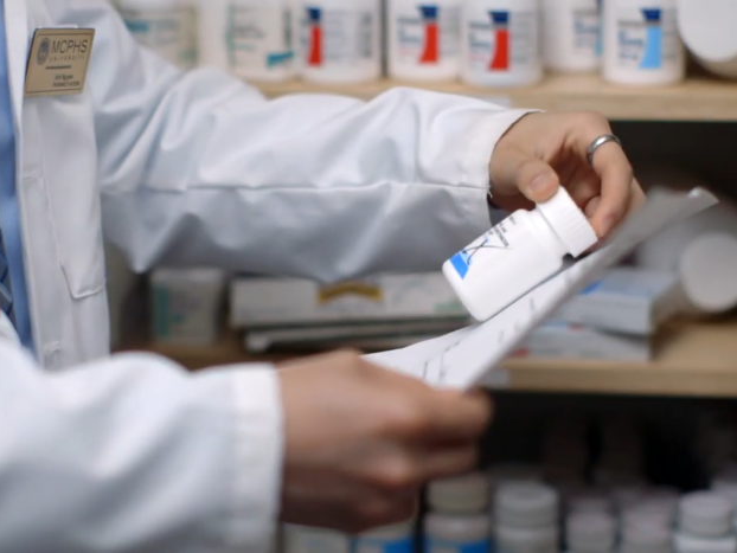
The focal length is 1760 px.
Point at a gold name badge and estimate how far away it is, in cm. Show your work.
Location: (58, 62)
Opposite edges: (33, 97), (82, 29)
Size in pixels = √((82 − 33)² + (97 − 29)²) = 84 px
Actual size ≈ 5.3 cm
Distance from the camera = focal length × actual size ÷ size in pixels = 1760 × 5.3 ÷ 84 = 111.0 cm
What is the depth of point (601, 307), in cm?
145.9
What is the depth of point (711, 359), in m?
1.436
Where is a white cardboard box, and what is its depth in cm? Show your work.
Location: (343, 300)
Opposite edges: (231, 304), (459, 300)
Size in pixels = √((459 − 231)² + (304 − 300)²) = 228 px
Actual size ≈ 19.6 cm
Distance from the camera = focal length × actual size ÷ size in pixels = 1760 × 19.6 ÷ 228 = 151.3 cm
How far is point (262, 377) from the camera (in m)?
0.862
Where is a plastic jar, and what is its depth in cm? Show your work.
Location: (518, 255)
Opposite edges: (456, 295), (582, 212)
Size in pixels = √((582 − 456)² + (295 − 212)²) = 151 px
Actual size ≈ 8.8 cm
Distance from the camera = focal length × actual size ÷ size in pixels = 1760 × 8.8 ÷ 151 = 102.6 cm
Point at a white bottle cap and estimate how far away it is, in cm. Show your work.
Location: (569, 223)
Opposite edges: (551, 198), (588, 249)
Size in pixels = √((588 − 551)² + (249 − 198)²) = 63 px
Actual size ≈ 3.7 cm
Distance from the camera = focal length × actual size ÷ size in pixels = 1760 × 3.7 ÷ 63 = 103.4 cm
